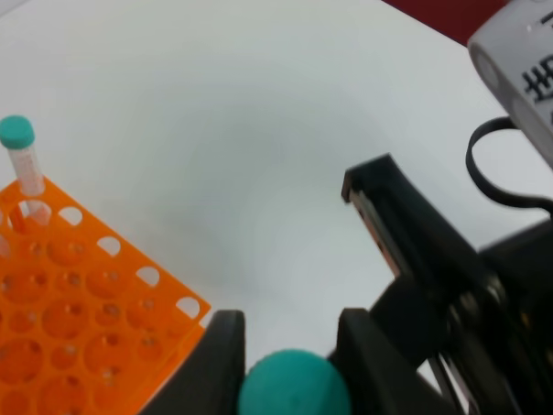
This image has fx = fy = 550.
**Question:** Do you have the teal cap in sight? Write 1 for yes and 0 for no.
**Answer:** 1

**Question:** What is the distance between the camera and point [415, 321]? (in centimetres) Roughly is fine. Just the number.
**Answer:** 18

